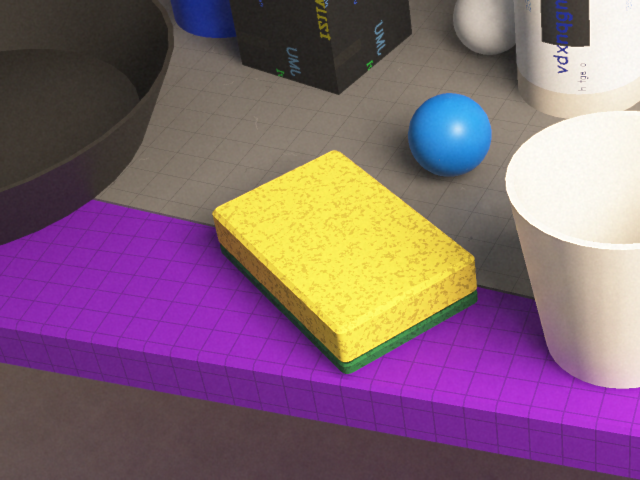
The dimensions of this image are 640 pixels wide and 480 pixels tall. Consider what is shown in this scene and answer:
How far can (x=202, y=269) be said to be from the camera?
60.8 centimetres

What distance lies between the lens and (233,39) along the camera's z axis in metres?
0.76

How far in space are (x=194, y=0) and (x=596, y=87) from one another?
0.805ft

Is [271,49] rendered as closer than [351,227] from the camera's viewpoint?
No

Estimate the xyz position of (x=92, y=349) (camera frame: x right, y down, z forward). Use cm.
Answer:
(-10.2, 4.9, 58.5)

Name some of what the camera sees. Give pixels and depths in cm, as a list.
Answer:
- sponge (345, 259): 55.7 cm

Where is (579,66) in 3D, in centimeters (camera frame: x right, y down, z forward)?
(12.6, -8.4, 63.7)

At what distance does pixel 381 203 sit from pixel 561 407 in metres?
0.13

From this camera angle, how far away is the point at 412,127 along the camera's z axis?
619 mm

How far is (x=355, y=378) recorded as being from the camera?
540mm

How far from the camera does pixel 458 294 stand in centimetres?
55.2

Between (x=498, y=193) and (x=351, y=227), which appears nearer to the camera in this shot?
(x=351, y=227)

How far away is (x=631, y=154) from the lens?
1.710 feet

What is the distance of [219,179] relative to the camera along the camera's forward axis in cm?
65.9

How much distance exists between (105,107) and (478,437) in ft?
0.99

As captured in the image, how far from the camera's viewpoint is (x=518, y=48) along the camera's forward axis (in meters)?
0.66

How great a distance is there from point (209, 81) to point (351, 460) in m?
0.65

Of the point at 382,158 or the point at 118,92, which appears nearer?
the point at 382,158
